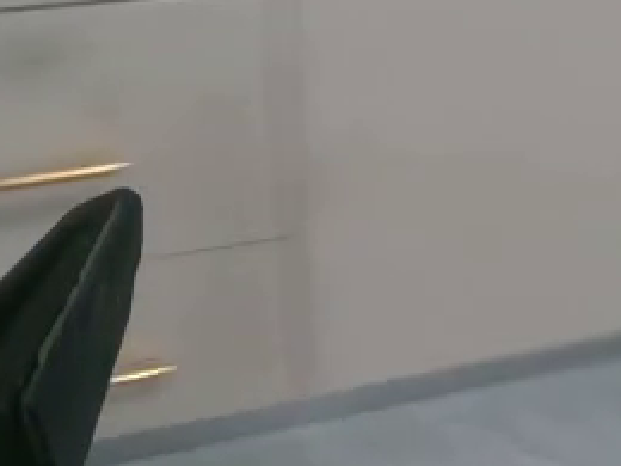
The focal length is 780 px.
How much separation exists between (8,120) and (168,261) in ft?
0.576

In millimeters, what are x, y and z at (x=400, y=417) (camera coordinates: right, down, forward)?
(110, 220, 930)

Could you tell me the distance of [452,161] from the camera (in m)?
0.689

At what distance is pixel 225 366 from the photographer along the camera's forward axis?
2.552ft

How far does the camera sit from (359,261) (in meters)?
0.740

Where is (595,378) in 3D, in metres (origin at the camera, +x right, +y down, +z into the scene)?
(0.362, 0.185, 0.958)

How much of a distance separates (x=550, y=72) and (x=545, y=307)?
0.303 m

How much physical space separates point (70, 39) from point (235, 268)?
0.806 feet

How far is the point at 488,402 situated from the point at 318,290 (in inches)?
12.67

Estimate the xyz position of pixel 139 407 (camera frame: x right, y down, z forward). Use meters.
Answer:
(-0.164, 0.171, 0.786)

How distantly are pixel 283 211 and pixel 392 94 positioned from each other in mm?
139

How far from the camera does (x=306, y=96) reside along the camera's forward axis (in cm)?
61.7

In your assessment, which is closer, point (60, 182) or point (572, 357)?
point (60, 182)

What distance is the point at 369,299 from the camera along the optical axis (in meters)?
0.775

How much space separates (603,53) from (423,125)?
0.168 m

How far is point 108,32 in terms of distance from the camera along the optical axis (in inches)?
21.77

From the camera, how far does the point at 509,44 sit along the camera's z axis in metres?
0.627

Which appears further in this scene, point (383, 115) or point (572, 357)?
point (572, 357)

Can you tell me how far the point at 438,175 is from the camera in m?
0.697

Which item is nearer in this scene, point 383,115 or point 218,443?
point 383,115

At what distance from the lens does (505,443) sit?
35.45 inches
